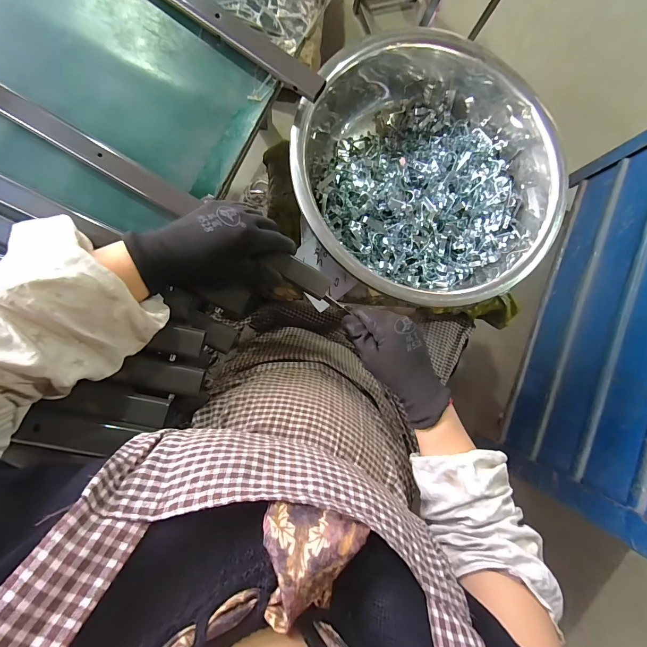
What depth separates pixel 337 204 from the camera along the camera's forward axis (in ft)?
1.565

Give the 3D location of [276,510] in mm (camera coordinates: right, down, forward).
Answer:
(-26, 102, 180)

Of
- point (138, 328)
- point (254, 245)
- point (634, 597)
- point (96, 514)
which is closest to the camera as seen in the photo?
point (96, 514)

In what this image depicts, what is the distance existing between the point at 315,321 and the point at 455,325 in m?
0.269

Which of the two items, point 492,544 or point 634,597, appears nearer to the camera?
point 492,544

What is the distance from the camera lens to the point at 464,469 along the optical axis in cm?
32.9

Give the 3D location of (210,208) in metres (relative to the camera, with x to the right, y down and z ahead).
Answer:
(-0.116, -0.118, 0.334)

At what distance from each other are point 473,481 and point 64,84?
609 mm

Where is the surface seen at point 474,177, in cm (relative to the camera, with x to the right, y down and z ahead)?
(23.0, -22.3, 49.2)

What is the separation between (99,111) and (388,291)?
390 mm

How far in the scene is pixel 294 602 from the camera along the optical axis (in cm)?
15.5

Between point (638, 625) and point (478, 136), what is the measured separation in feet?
6.312

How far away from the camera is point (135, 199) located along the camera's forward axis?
14.37 inches

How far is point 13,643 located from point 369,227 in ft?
1.571

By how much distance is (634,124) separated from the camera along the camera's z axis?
1.398m

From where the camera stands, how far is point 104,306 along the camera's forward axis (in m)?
0.262

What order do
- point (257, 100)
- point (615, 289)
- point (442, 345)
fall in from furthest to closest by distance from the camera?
point (615, 289) > point (442, 345) > point (257, 100)

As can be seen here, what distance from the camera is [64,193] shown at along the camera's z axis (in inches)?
13.64

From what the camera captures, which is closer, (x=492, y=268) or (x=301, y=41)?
(x=301, y=41)

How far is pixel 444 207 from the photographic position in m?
0.494

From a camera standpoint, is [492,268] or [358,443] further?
[492,268]

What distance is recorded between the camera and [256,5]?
0.394 meters

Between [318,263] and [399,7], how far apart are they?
53.05 inches
